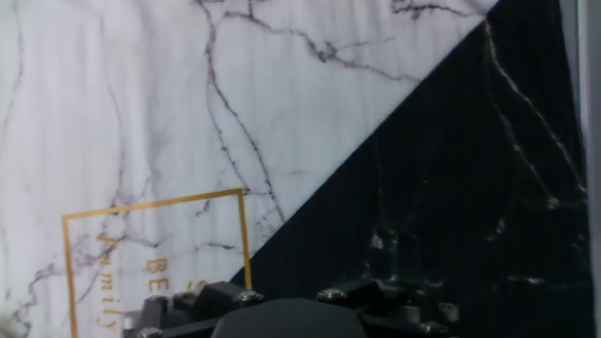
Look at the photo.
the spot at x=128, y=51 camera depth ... 42.0 cm
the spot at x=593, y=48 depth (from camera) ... 42.9 cm
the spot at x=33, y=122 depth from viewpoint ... 42.0 cm
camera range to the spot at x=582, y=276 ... 42.9 cm
